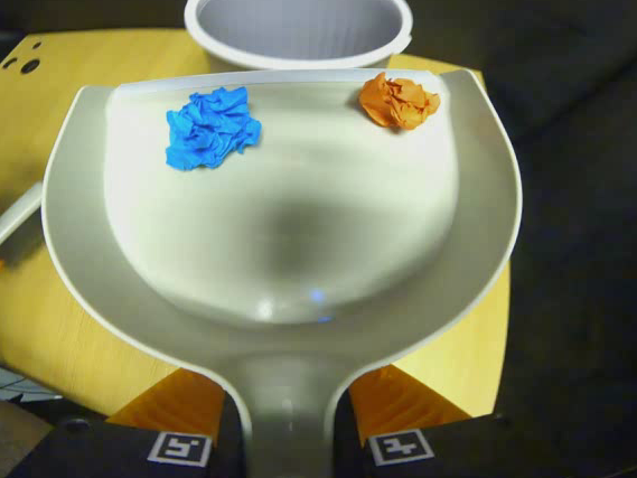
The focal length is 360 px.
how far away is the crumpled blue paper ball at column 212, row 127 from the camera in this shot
17.0 cm
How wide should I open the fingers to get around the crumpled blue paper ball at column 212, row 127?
4.6 cm
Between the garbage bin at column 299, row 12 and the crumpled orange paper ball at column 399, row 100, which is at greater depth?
the garbage bin
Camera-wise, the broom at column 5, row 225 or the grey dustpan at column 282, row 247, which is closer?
the grey dustpan
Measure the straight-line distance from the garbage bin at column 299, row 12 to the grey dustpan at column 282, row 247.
39.5 cm
